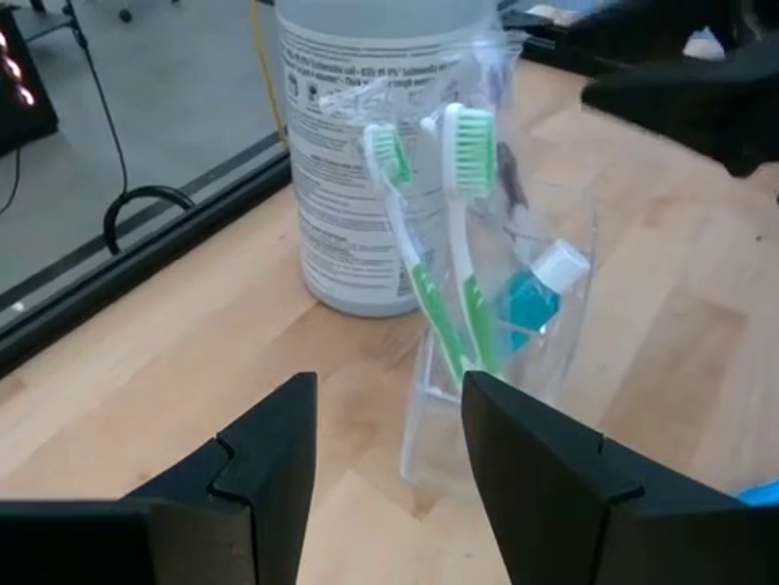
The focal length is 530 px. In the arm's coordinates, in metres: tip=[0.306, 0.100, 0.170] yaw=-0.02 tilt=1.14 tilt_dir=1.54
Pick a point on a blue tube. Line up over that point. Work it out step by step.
Blue tube: pixel (528, 301)
Going straight down, the gripper lands: below the image
Gap right in the image ≈ 0.092 m
Gap up in the image ≈ 0.134 m
Image right, in the arm's axes = (cos(yaw), sin(yaw)) = (cos(-0.02), sin(-0.02)) = (1.000, -0.020)
Image up, in the arm's axes = (-sin(yaw), cos(yaw)) = (0.020, 1.000)
Move = gap right · image right + gap up · image up = 0.092 · (1.000, -0.020) + 0.134 · (0.020, 1.000) = (0.095, 0.132) m
Target = tip + move = (0.306, 0.100) + (0.095, 0.132) = (0.401, 0.232) m
Length of the move = √(0.095² + 0.132²) = 0.163 m
Lined up to begin with (within 0.02 m)? 0.163 ≥ 0.02, so no
